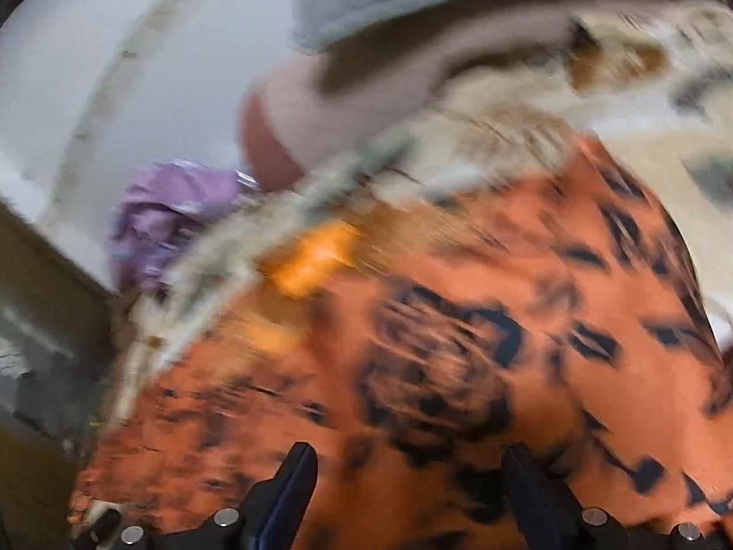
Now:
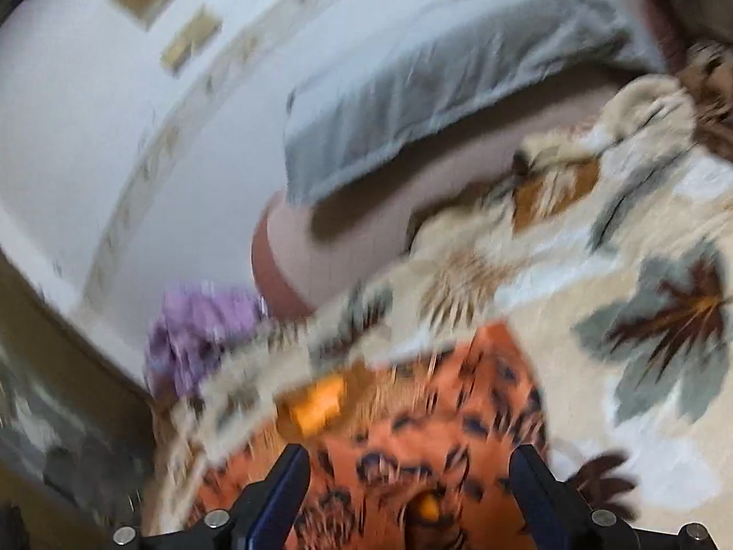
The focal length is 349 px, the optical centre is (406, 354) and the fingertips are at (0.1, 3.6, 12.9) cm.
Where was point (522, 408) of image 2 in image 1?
[661, 233]
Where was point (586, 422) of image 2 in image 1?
[729, 273]
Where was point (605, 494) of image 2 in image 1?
out of view
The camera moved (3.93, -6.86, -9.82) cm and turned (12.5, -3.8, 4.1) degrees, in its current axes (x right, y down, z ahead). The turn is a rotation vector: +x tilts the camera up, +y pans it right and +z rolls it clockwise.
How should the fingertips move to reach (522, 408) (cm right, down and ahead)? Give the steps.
Match in image 1: (661, 233)
Lens distortion: too large to triangulate
Estimated depth ≈ 21.3 cm
Right of the camera ≈ 7.4 cm
Down from the camera ≈ 3.5 cm
From the fingertips = (right, down, depth) - fingertips = (7.4, 3.5, 21.3) - (0.1, 3.6, 12.9) = (7.3, -0.1, 8.4) cm
Is that point where the fingertips would close? no
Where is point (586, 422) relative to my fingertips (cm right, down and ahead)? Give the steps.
Match in image 1: (729, 273)
Lens distortion: too large to triangulate
Estimated depth ≈ 20.1 cm
Right of the camera ≈ 11.6 cm
Down from the camera ≈ 4.4 cm
From the fingertips = (right, down, depth) - fingertips = (11.6, 4.4, 20.1) - (0.1, 3.6, 12.9) = (11.5, 0.8, 7.2) cm
Is that point where the fingertips would close? no
